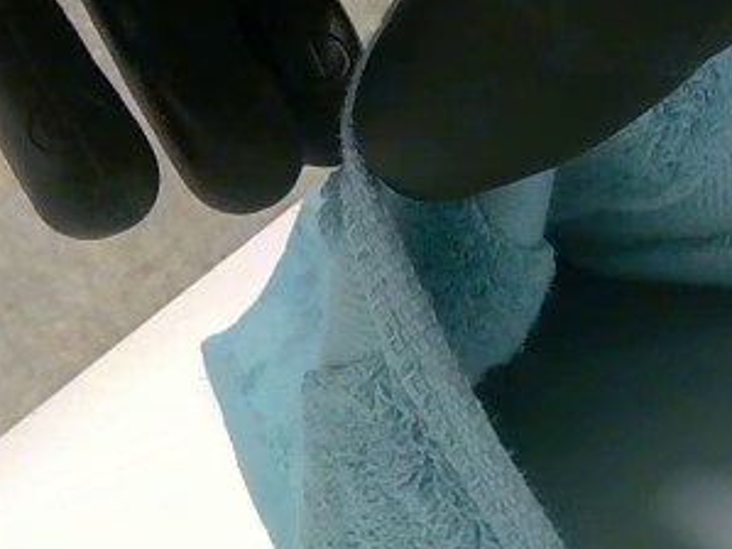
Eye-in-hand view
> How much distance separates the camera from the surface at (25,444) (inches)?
24.4 inches
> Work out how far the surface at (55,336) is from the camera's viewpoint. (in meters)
0.663 meters
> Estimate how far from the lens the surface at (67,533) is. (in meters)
0.484 meters
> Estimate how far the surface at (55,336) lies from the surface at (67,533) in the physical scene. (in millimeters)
209 millimeters
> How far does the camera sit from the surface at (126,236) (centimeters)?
66.3 centimeters
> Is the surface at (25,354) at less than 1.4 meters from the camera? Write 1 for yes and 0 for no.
1
